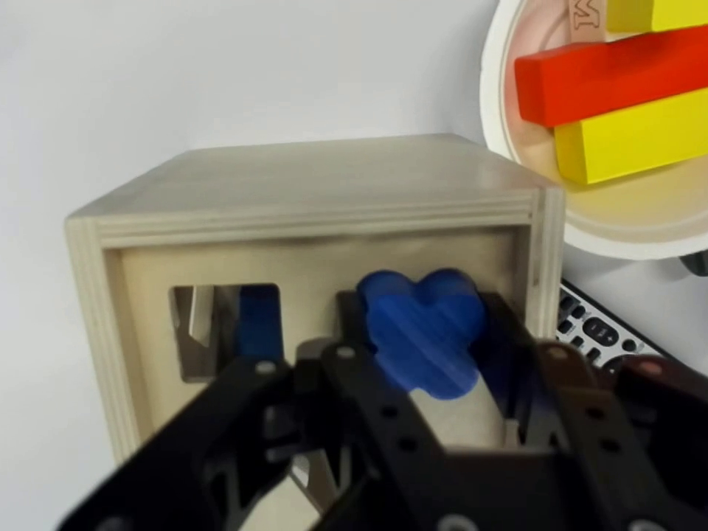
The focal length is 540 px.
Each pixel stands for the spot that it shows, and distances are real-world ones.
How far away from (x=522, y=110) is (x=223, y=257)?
16.9 cm

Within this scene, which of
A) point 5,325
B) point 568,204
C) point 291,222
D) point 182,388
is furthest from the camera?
point 5,325

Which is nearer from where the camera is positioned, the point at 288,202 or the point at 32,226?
the point at 288,202

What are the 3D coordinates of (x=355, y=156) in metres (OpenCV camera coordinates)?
(0.000, -0.045, 0.224)

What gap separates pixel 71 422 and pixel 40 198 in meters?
0.143

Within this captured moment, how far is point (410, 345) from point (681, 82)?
18.2cm

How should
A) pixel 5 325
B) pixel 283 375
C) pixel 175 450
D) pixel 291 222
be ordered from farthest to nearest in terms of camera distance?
1. pixel 5 325
2. pixel 291 222
3. pixel 283 375
4. pixel 175 450

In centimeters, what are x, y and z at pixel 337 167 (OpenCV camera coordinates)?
(-0.6, -3.6, 19.8)

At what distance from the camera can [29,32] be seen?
25.6 centimetres

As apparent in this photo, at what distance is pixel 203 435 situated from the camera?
0.095 metres

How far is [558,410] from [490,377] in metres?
0.053

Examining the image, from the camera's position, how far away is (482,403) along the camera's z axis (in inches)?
7.02

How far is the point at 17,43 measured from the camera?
0.257 metres

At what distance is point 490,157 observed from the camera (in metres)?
0.206

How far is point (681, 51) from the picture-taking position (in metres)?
0.237

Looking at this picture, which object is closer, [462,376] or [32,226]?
[462,376]

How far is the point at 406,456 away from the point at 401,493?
0.036 ft

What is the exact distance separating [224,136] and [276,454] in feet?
0.653

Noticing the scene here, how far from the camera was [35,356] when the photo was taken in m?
0.314

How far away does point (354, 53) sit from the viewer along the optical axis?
0.875 ft

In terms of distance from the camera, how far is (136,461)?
0.089 meters

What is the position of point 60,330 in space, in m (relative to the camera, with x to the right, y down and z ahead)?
(-0.173, 0.038, 0.309)

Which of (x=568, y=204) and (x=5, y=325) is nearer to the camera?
(x=568, y=204)
